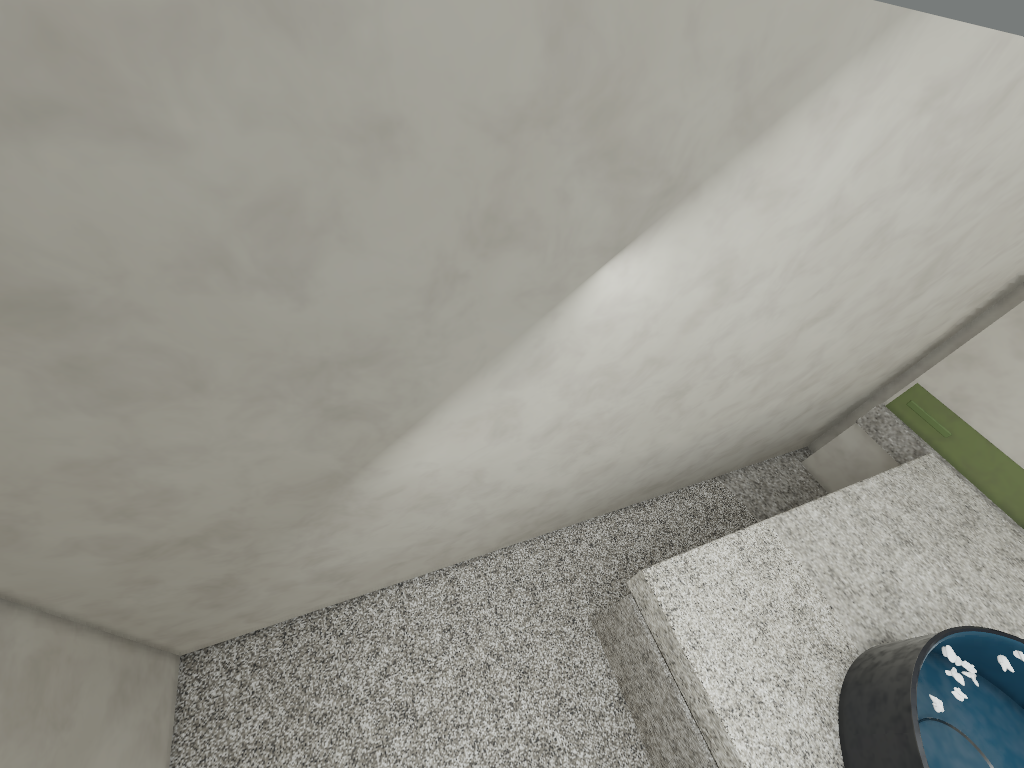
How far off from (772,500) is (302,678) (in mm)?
2964

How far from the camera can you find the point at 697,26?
604 mm

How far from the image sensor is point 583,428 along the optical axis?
150.9 centimetres

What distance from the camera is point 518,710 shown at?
6.113 ft

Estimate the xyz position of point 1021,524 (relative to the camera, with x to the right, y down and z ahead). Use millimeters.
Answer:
(2585, 713, 2068)

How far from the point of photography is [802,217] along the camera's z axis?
103.1cm

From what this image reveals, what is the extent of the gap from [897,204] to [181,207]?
165.0 cm

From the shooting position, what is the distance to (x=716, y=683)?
141.0cm

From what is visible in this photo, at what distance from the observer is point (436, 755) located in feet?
5.652

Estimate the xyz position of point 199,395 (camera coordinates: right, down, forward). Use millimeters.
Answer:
(-603, 22, 786)

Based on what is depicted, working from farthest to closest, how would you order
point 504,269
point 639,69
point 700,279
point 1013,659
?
point 1013,659 > point 700,279 > point 504,269 > point 639,69

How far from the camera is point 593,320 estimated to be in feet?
3.428

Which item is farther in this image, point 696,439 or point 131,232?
point 696,439

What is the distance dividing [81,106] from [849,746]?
7.617 ft

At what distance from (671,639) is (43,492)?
1.850 meters

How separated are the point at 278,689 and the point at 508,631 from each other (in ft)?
3.424

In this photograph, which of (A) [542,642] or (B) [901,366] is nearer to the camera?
(A) [542,642]

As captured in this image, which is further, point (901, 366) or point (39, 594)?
point (901, 366)

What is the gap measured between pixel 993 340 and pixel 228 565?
11.556 ft

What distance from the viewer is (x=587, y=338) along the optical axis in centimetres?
109.4

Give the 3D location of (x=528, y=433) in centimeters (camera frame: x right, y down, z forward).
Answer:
(5.6, 16.8, 138.5)

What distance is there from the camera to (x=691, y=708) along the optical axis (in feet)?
4.867

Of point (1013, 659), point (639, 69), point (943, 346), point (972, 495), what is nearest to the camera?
point (639, 69)
